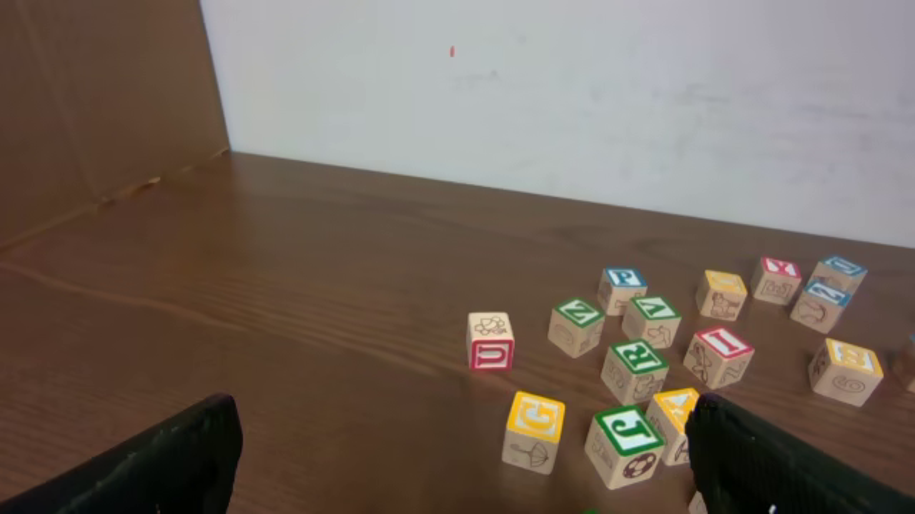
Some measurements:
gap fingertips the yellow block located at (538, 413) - 18.6 cm
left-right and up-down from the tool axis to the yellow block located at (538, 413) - 4.5 cm to the right / 12.5 cm down
